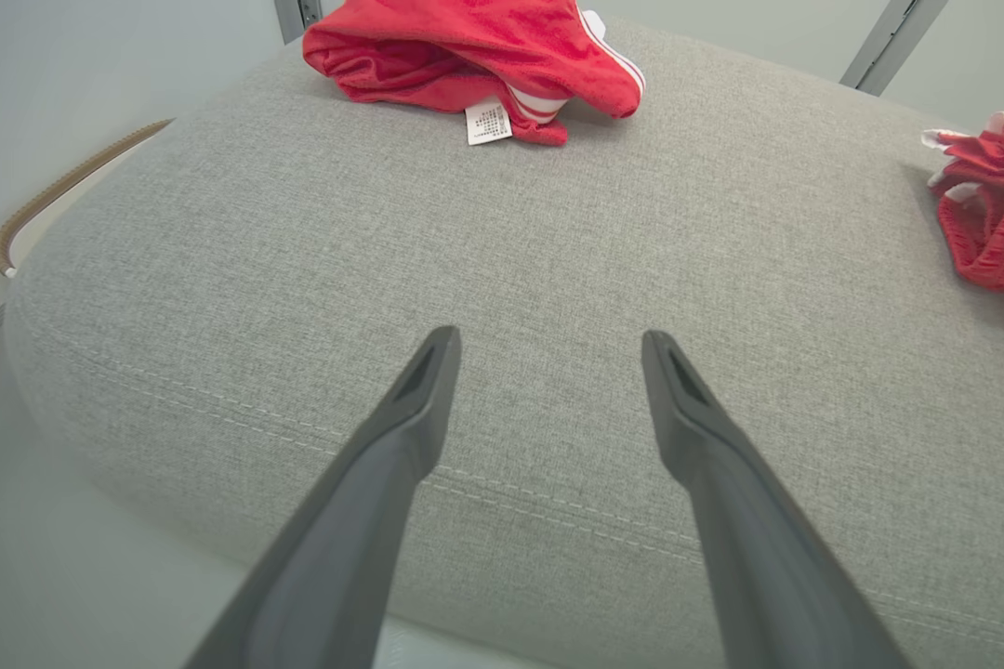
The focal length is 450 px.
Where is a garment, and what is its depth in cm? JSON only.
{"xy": [431, 54], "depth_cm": 25.6}
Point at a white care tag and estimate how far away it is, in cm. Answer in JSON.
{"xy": [489, 126], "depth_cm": 26.3}
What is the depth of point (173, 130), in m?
0.26
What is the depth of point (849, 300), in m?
0.23
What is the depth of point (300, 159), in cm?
24.2
